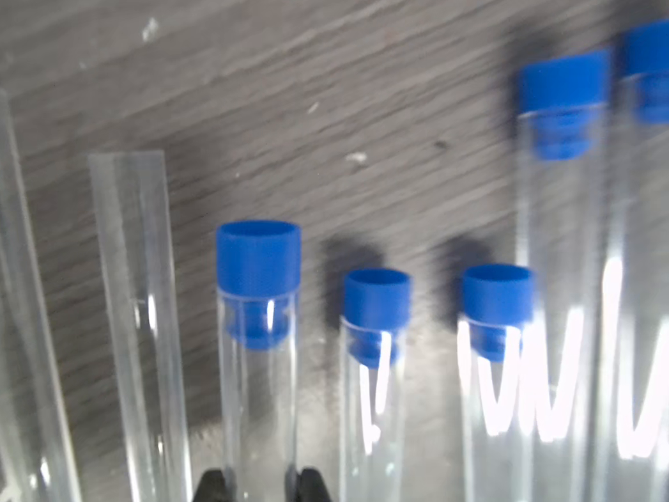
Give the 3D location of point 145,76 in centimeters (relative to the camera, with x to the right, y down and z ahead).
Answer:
(-4.1, -3.6, 8.7)

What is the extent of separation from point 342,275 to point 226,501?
2.13 inches

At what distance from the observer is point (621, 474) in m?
0.15

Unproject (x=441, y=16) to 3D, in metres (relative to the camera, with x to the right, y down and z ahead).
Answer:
(0.023, -0.049, 0.104)

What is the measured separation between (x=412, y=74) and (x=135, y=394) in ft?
0.32

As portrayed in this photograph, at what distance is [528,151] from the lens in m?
0.12

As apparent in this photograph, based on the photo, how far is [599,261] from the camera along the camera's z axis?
0.424 ft

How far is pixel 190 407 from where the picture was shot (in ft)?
0.34

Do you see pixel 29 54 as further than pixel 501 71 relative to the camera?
No

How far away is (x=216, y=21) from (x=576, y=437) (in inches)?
5.62

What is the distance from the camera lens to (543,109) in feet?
0.35

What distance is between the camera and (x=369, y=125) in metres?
0.10

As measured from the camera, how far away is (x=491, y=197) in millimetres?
117

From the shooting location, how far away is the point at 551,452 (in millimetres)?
137

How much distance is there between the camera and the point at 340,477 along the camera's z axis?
4.75 inches

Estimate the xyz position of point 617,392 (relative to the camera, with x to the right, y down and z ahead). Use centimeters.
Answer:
(7.8, 3.8, 14.0)

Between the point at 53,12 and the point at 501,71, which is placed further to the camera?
the point at 501,71

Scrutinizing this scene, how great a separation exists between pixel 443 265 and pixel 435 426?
43mm

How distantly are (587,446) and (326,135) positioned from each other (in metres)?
0.12
